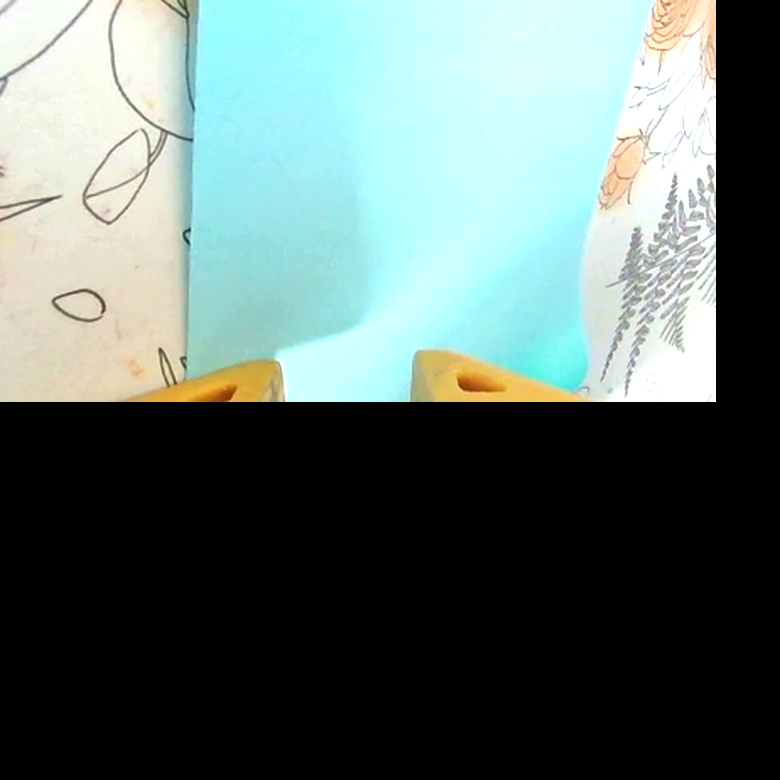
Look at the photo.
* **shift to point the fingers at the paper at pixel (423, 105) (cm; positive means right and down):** (+1.1, -3.6)
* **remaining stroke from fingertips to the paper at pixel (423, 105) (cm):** 1.6
